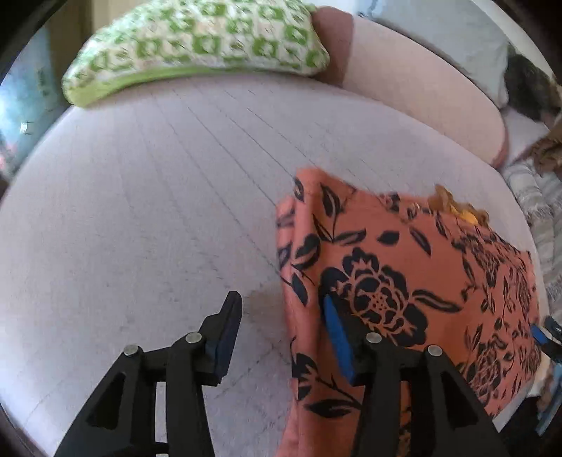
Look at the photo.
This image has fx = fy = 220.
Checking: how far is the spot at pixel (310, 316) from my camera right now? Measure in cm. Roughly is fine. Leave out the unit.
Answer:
11
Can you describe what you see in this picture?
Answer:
Two dark gripper fingers reach toward a reddish-orange cloth with a black floral pattern lying on a pale surface, with a green-and-white patterned cushion and other soft items behind it.
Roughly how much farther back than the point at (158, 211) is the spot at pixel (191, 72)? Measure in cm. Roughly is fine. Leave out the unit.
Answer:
11
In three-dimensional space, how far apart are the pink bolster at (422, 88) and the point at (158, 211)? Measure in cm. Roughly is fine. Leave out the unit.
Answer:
58
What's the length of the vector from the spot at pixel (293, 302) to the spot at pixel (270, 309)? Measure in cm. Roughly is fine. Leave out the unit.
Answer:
2
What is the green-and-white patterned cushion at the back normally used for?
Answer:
It is normally used for resting your head or leaning on comfortably.
